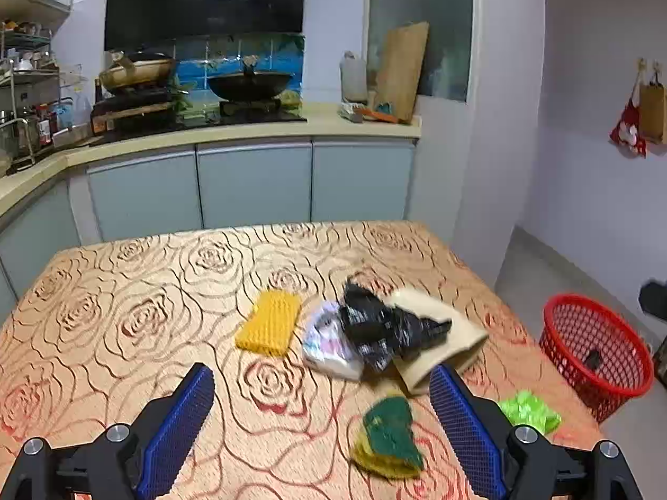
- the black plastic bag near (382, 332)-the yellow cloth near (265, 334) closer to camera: The black plastic bag
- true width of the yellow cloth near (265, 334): 43 millimetres
